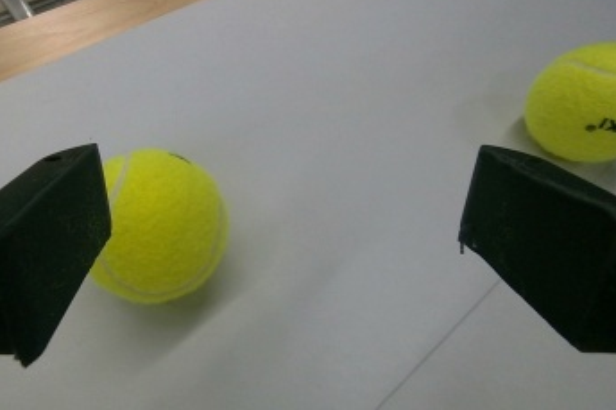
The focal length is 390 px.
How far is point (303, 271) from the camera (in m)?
0.20
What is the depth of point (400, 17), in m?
0.33
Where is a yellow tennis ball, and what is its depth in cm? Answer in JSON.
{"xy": [160, 224], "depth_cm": 14.4}
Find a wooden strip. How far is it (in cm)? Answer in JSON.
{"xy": [17, 47], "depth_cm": 32.3}
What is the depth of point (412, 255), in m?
0.20
